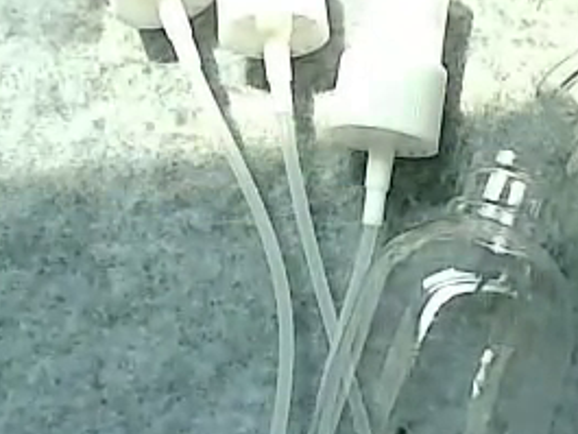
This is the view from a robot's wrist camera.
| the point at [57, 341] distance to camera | 218 mm |
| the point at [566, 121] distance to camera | 209 mm |
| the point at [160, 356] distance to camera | 213 mm |
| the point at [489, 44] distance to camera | 217 mm |
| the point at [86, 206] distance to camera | 225 mm |
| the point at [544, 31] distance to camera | 216 mm |
